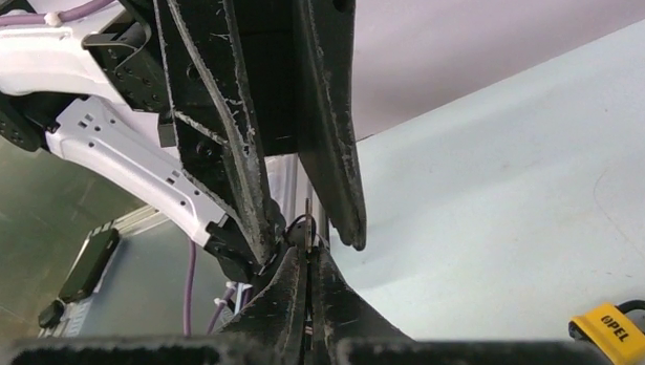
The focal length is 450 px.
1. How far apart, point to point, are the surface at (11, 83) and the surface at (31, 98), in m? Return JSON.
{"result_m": 0.043}
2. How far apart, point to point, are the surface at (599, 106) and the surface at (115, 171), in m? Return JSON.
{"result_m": 0.551}
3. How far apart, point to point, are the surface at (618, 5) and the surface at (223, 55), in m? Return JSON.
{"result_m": 0.722}
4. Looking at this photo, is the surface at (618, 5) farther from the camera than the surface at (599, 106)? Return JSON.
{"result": true}
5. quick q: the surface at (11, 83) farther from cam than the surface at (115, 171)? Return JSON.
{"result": false}
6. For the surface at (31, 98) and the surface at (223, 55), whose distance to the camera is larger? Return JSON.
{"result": "surface at (31, 98)"}
